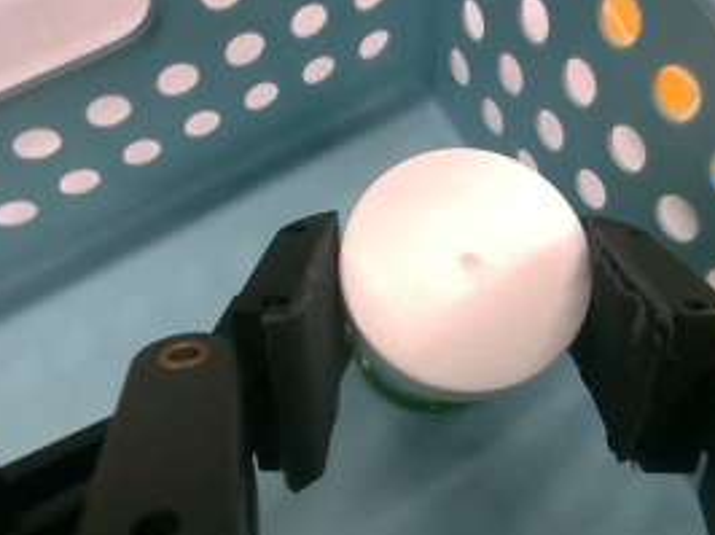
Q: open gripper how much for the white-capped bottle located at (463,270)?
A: 3.7 cm
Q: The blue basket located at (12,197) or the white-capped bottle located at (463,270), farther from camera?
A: the blue basket
